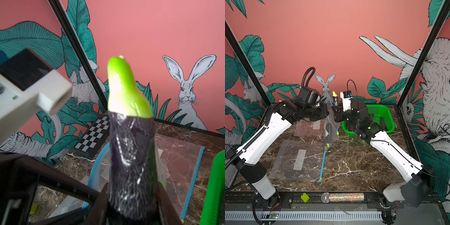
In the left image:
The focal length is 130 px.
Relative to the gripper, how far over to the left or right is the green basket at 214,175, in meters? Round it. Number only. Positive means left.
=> -0.21
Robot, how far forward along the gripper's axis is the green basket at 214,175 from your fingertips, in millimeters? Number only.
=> 160
